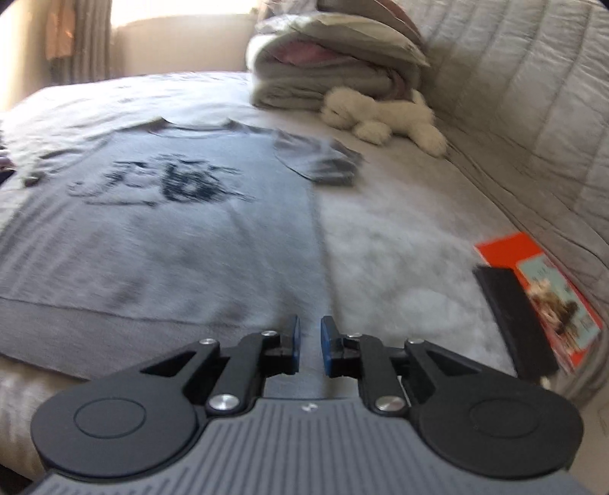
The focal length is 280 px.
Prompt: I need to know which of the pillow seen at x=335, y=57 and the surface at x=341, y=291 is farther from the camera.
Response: the pillow seen at x=335, y=57

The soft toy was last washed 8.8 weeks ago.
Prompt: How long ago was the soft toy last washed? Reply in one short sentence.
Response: It was last washed 8.8 weeks ago.

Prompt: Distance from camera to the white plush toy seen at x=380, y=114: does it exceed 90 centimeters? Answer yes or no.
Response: no

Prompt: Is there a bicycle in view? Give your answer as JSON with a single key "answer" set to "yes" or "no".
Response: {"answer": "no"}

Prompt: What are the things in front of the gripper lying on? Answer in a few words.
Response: A bed with a pale grey cover.

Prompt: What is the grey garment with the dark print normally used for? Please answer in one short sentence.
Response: It is worn on the upper body as clothing.

